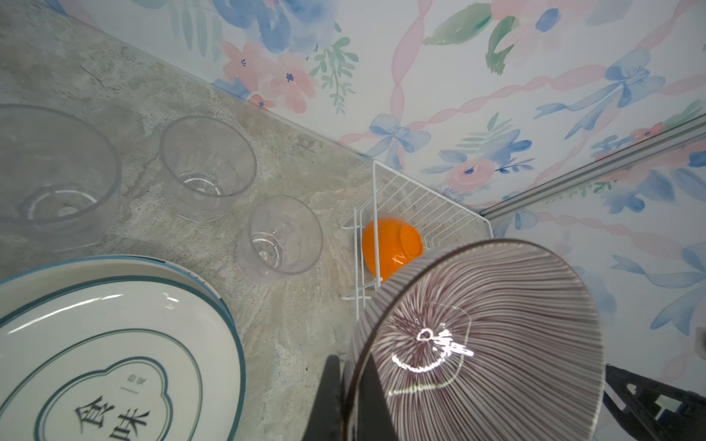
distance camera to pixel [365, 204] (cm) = 47.3
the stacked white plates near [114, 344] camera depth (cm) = 19.8
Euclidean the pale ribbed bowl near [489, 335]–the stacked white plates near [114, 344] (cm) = 27.4
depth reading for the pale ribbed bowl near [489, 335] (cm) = 13.6
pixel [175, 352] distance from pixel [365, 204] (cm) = 34.7
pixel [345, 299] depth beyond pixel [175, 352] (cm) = 16.5
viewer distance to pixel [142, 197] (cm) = 27.1
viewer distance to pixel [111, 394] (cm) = 18.7
